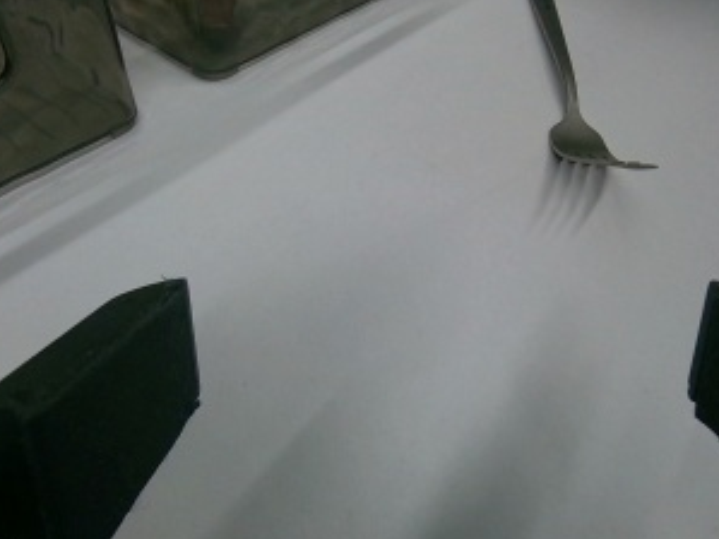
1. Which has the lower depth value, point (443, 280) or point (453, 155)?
point (443, 280)
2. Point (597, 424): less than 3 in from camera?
no
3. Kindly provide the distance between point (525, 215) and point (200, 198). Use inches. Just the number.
4.4
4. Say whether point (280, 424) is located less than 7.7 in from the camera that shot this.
yes
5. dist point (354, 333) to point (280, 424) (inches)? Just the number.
1.3
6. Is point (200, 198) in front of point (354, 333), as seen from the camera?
no
